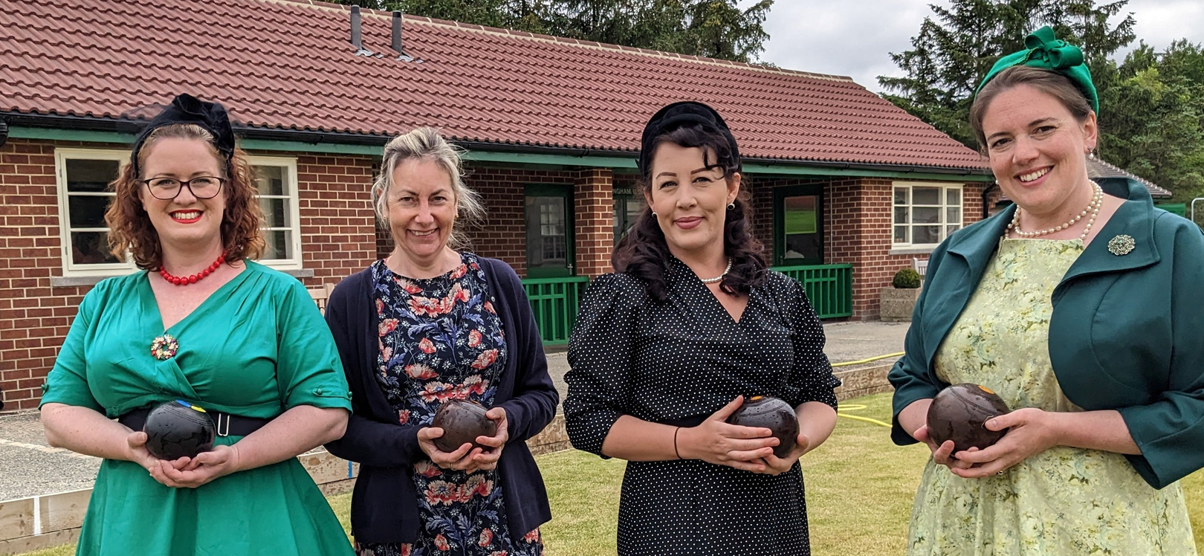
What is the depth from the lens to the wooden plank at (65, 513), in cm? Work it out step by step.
Edge pixels: (38, 515), (87, 508)
Actual span across the view: about 25.7 cm
Span in the image = sqrt((87 - 38)^2 + (515 - 508)^2) = 49 px
Focal length: about 890 px
Distance from the camera = focal length * actual span / span in the image = 890 * 25.7 / 49 = 466.8 cm
